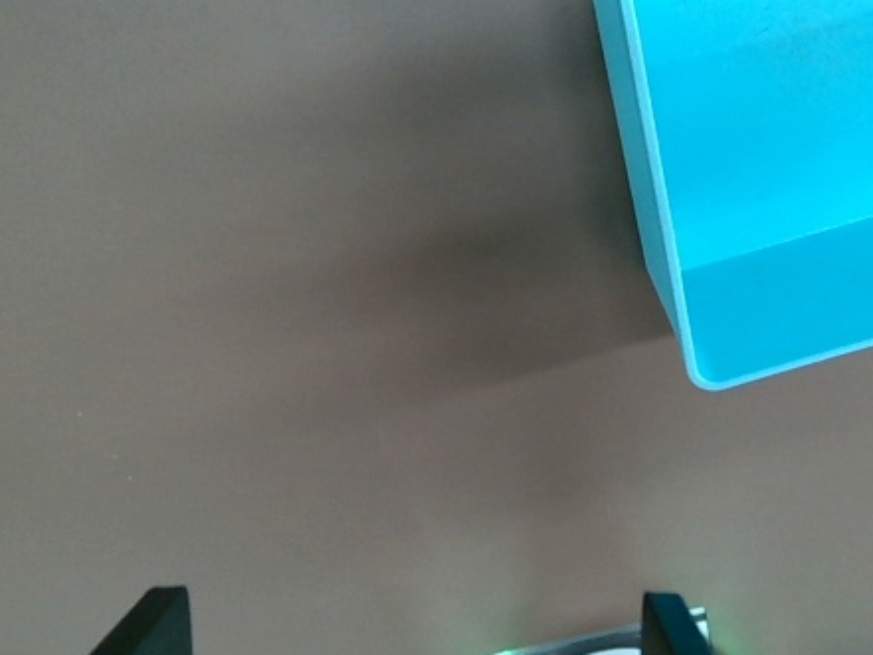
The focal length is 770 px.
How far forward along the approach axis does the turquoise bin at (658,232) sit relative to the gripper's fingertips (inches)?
Looks like 6.5 inches.
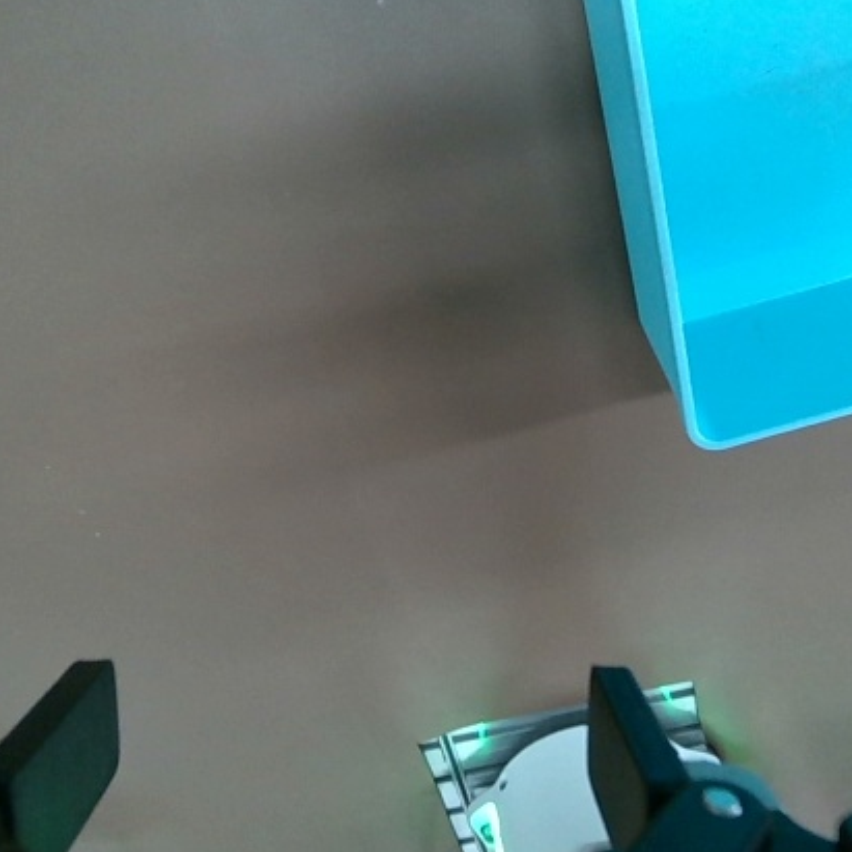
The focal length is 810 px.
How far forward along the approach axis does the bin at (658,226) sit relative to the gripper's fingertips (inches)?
Looks like 5.7 inches.
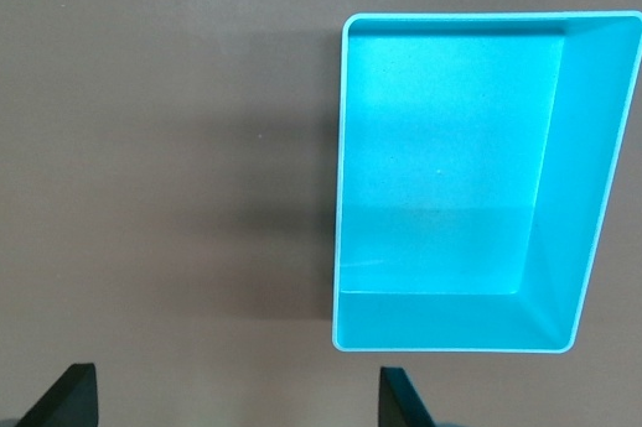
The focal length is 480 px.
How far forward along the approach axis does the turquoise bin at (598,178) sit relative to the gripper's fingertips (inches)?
Looks like 10.6 inches.
